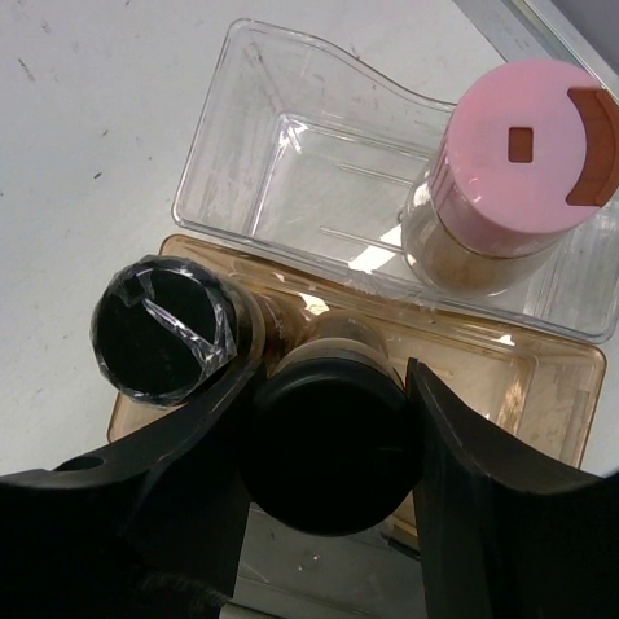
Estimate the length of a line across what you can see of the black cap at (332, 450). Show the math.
Real span ≈ 4.1 cm
Edges: (322, 533), (344, 358)
Apparent span = √((344 - 322)² + (533 - 358)²) = 176 px
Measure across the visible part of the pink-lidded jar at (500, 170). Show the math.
Real span ≈ 4.1 cm
Edges: (450, 118), (562, 235)
Apparent span = √((562 - 450)² + (235 - 118)²) = 162 px
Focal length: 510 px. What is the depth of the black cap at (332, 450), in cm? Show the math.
Distance from the camera = focal length × real span / apparent span = 510 × 4.1 / 176 = 11.9 cm
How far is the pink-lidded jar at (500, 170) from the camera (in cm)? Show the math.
Distance from the camera = focal length × real span / apparent span = 510 × 4.1 / 162 = 12.9 cm
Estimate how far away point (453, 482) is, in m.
0.084
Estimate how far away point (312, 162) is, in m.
0.245
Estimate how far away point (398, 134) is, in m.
0.242
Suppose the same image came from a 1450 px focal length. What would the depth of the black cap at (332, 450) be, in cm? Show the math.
Distance from the camera = focal length × real span / apparent span = 1450 × 4.1 / 176 = 33.8 cm
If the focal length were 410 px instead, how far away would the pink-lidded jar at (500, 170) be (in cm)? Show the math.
Distance from the camera = focal length × real span / apparent span = 410 × 4.1 / 162 = 10.4 cm
